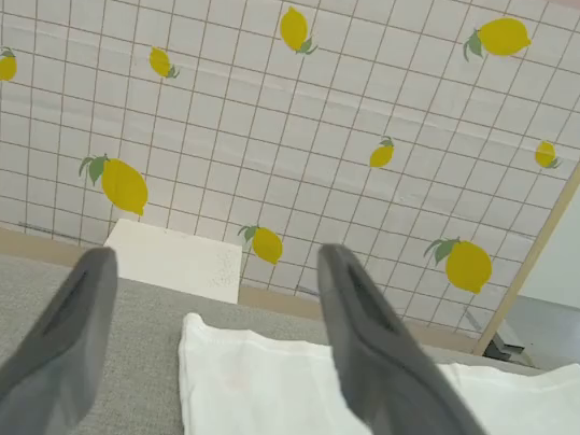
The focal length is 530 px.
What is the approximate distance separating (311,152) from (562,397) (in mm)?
530

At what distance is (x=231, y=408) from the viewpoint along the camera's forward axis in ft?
0.941

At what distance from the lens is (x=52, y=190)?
85.2 centimetres

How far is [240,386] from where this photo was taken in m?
0.306

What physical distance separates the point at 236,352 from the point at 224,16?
22.24 inches

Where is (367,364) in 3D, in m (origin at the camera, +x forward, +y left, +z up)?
(0.098, -0.013, -0.026)

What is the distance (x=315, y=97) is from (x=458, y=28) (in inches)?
8.36

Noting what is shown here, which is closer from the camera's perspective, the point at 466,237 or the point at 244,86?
the point at 244,86

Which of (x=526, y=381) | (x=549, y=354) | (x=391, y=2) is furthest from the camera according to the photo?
(x=549, y=354)

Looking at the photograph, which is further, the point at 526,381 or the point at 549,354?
the point at 549,354

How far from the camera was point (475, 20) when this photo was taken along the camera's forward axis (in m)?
0.780

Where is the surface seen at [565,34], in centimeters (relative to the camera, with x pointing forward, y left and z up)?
(79.6, -37.3, 25.1)

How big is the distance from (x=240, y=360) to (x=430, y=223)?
25.32 inches

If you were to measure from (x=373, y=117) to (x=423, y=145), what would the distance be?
9.0 centimetres

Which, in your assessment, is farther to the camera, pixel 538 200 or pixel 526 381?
pixel 538 200

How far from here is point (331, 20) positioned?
2.512ft

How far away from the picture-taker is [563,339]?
3.996 feet

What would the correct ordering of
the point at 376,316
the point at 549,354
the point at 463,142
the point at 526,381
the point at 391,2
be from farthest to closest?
the point at 549,354, the point at 463,142, the point at 391,2, the point at 526,381, the point at 376,316

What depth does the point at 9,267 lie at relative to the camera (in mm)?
362

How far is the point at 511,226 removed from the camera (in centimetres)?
91.9

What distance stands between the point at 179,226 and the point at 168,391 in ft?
2.028

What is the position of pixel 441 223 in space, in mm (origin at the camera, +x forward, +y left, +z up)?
(911, -240, -9)

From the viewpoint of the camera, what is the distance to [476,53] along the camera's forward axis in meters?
0.799
